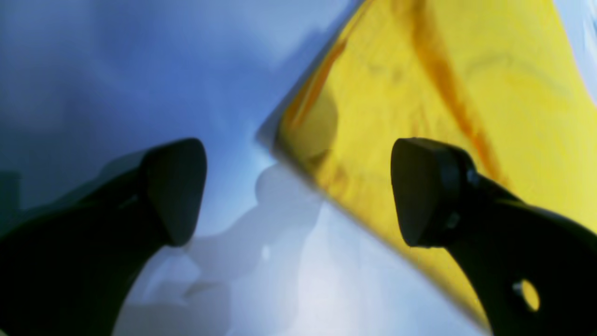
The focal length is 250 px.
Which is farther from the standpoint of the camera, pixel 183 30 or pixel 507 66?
pixel 507 66

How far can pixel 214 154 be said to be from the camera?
0.395 feet

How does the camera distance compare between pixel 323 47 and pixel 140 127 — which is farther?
pixel 323 47

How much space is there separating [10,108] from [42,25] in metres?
0.035

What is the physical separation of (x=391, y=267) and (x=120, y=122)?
166 mm

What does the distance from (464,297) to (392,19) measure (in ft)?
0.695

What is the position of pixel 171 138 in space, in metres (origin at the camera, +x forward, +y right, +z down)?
(0.113, -0.059, -0.014)

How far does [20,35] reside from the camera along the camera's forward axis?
9.3 cm

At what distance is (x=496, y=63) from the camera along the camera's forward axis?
235mm

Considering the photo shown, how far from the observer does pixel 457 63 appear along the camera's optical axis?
0.211 m

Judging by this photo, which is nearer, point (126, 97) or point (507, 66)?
point (126, 97)

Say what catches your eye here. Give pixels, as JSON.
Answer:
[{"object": "t-shirt", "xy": [447, 107]}]

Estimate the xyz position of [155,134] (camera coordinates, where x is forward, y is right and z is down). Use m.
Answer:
(0.110, -0.065, -0.016)

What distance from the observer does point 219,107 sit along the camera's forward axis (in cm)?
12.3

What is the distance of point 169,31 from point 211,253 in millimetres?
104

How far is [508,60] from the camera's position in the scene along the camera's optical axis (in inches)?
9.64

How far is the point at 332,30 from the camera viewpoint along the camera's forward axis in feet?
0.513

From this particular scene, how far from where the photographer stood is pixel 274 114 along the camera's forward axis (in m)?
0.136
